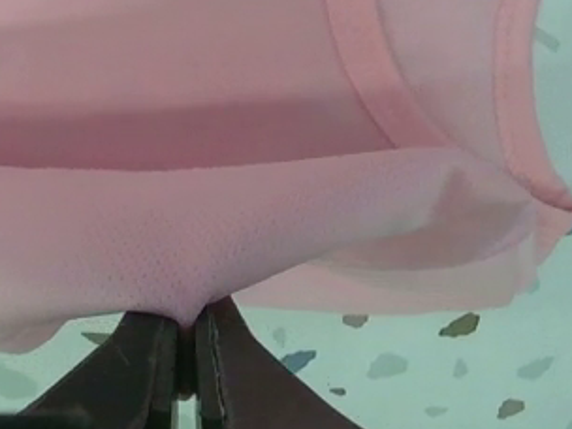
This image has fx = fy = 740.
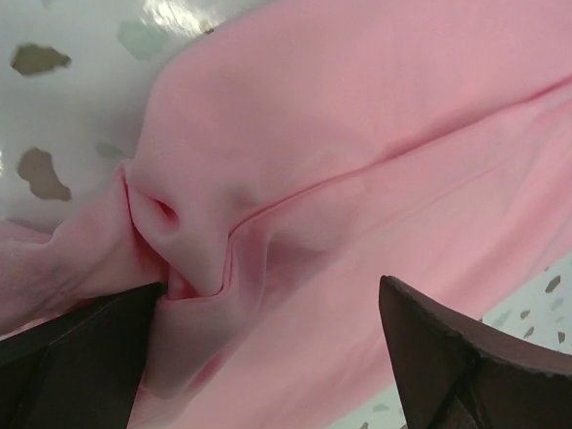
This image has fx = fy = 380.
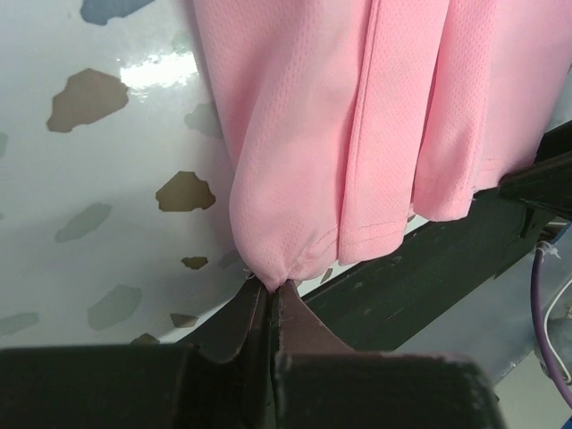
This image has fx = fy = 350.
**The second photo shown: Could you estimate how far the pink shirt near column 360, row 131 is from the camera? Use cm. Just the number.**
16.1

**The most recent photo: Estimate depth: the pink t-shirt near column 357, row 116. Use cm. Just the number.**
12.4

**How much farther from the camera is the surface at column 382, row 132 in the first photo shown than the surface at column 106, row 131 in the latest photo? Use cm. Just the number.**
15.5

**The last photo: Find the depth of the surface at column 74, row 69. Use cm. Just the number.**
8.1

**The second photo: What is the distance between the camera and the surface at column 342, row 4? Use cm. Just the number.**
14.0

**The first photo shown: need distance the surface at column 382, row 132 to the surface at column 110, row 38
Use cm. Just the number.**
9.3

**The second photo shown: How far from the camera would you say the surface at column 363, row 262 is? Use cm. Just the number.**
19.4

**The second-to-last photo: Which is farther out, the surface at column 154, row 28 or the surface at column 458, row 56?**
surface at column 458, row 56

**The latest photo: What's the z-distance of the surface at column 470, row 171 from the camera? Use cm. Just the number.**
15.1

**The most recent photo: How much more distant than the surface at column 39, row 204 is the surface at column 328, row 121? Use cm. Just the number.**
2.9

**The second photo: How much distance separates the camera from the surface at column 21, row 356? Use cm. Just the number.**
7.3

